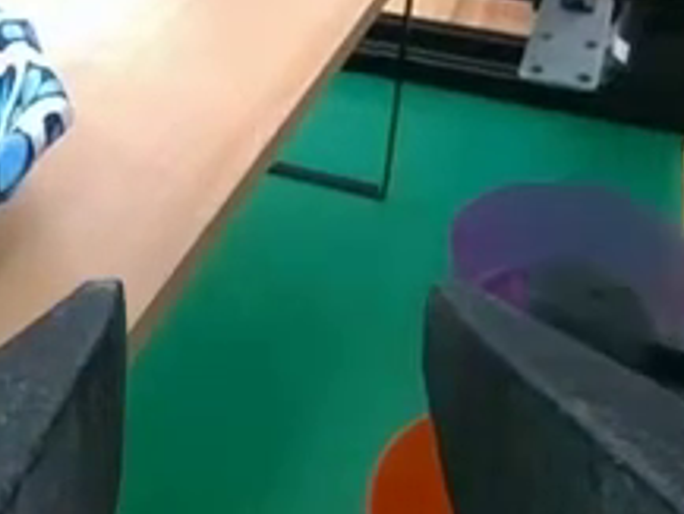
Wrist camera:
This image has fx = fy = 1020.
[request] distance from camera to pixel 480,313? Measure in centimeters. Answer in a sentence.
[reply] Pixel 480,313 appears at a camera distance of 10.0 cm.
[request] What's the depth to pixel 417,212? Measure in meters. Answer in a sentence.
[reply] In this image, the depth of pixel 417,212 is roughly 0.586 m.
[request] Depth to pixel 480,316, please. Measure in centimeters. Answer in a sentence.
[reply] The camera is separated from pixel 480,316 by 9.9 cm.
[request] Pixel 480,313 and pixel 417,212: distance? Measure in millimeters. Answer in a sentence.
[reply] The distance separating pixel 480,313 and pixel 417,212 is roughly 488 mm.
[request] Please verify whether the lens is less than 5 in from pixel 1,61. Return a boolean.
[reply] false
